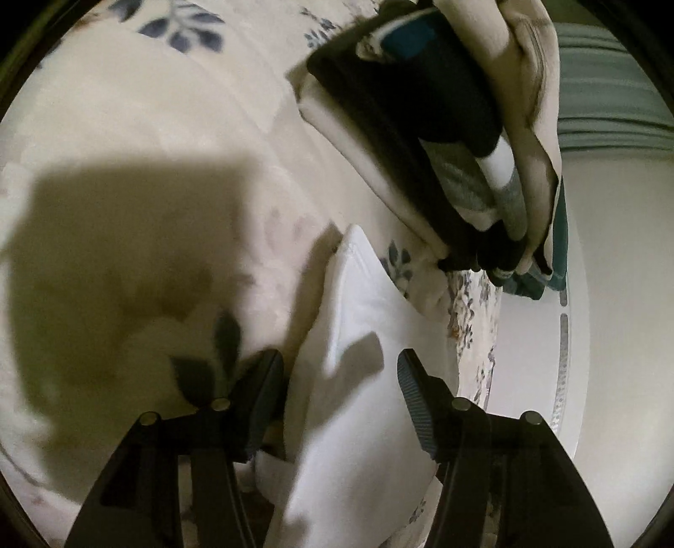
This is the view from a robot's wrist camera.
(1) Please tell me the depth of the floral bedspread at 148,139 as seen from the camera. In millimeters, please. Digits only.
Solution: 77
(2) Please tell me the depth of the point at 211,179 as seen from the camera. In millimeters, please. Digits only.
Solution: 106
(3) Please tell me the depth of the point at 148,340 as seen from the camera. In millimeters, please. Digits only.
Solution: 80
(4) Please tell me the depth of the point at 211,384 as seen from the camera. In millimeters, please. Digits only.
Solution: 101
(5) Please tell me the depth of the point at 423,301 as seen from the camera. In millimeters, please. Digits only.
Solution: 288
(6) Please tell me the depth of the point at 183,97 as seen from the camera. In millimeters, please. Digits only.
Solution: 87
